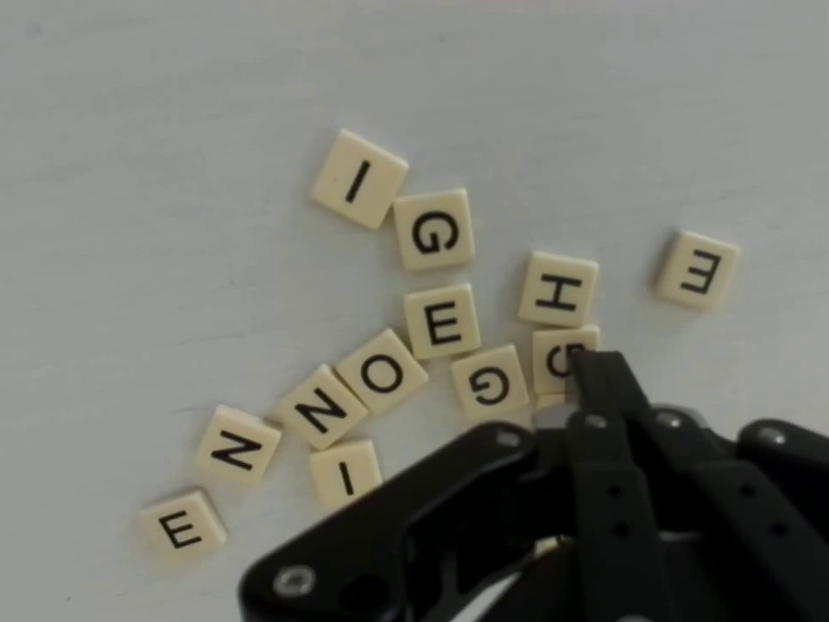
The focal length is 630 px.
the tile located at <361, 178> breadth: 0.018 m.
